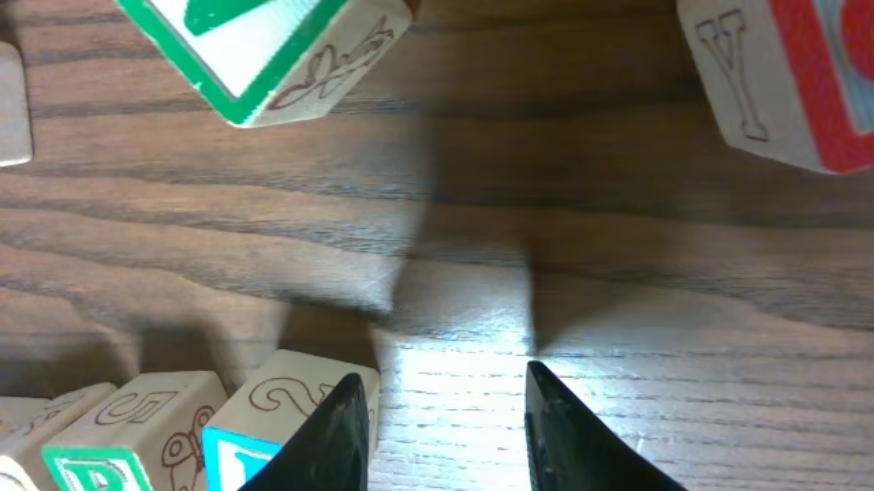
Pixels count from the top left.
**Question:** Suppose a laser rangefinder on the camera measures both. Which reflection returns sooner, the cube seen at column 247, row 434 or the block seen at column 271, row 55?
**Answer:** the block

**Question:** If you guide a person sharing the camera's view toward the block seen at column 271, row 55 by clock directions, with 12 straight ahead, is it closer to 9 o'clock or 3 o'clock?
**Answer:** 9 o'clock

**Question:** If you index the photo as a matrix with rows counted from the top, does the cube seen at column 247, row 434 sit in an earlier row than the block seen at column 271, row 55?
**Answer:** no

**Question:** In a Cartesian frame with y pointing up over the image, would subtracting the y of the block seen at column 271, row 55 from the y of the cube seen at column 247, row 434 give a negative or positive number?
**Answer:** negative

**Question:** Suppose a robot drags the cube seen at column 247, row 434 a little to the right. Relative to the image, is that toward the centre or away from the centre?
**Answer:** toward the centre

